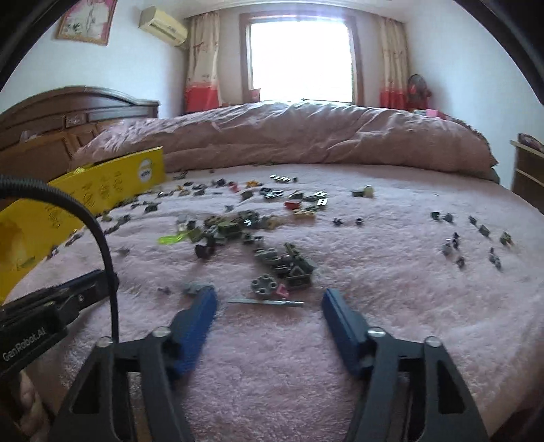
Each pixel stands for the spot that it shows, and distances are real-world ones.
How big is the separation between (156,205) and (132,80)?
1.895 metres

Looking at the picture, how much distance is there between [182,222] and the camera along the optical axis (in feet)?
0.672

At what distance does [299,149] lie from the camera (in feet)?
1.612

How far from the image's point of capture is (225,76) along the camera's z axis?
6.919 ft

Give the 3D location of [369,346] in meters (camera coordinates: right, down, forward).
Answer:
(0.040, 0.044, 0.067)

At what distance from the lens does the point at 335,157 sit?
0.463 meters

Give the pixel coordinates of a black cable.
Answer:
(99, 238)

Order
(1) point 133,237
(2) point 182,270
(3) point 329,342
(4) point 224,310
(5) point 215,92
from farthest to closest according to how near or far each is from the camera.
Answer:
(5) point 215,92 → (1) point 133,237 → (2) point 182,270 → (4) point 224,310 → (3) point 329,342

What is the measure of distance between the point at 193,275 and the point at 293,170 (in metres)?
0.347

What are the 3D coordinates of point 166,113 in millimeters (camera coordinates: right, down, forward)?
(-1122, -1344, 1812)

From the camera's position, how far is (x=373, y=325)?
9.4 cm

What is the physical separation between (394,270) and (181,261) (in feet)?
0.523

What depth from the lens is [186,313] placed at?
0.290ft

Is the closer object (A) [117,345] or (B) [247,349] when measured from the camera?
(A) [117,345]

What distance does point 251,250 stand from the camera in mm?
161

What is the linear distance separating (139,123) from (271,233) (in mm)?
1091

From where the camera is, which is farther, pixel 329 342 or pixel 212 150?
pixel 212 150

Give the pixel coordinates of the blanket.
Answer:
(374,323)

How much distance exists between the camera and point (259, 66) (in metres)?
2.138
